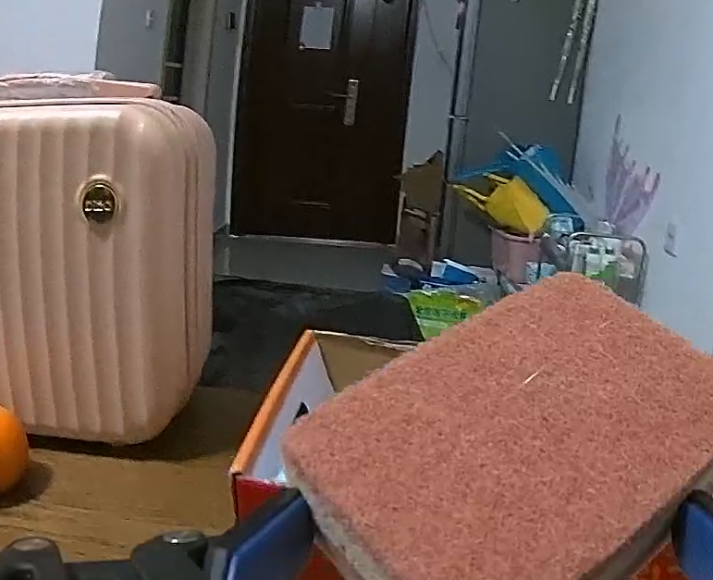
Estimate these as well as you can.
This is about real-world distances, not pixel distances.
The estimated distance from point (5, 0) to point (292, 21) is 2.40 metres.
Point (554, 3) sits 2.72 metres from the camera.
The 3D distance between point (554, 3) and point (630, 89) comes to 0.77 metres.
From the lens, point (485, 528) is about 0.12 metres away.
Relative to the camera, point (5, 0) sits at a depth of 2.38 metres.
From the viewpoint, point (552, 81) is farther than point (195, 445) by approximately 2.33 metres.
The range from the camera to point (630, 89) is 2.18 metres.
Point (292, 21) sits 4.46 metres from the camera.
